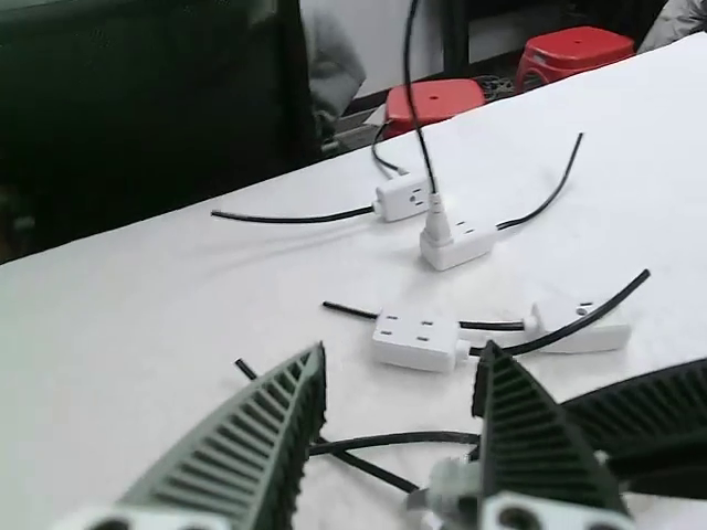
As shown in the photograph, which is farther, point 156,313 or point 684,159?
point 684,159

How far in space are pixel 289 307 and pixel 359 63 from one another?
1.873ft

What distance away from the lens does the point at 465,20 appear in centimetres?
217.6

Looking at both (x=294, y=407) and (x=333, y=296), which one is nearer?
(x=294, y=407)

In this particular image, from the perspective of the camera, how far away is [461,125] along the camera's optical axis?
527 mm

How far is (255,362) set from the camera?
0.313 metres

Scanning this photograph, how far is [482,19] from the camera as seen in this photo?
2202mm

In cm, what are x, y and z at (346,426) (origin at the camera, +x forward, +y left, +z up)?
(26.8, 0.4, -8.7)

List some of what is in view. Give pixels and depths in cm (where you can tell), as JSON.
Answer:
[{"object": "upright plug", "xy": [433, 213], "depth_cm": 34.0}, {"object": "white plug", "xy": [452, 486]}]

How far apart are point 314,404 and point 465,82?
1477mm

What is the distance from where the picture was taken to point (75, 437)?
289 millimetres

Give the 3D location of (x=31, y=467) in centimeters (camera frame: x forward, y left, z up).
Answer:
(27.7, 17.9, -11.3)

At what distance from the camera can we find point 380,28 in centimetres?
214.5

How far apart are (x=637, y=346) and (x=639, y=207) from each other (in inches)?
5.64

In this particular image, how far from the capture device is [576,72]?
1.478 m

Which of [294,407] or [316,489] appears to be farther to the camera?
[316,489]

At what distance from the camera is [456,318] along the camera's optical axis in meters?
0.317

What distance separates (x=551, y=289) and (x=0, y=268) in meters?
0.459
